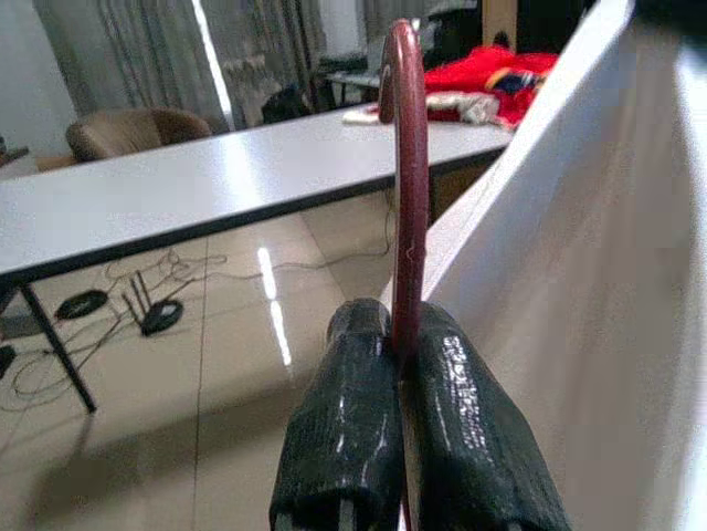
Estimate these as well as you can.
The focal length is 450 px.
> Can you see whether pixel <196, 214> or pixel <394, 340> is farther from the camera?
pixel <196, 214>
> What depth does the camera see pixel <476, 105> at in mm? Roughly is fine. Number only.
921
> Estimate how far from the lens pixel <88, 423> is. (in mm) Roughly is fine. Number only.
1209
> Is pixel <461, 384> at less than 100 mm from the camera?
Yes.
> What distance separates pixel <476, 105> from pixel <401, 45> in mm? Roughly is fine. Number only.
931
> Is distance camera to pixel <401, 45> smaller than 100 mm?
Yes.
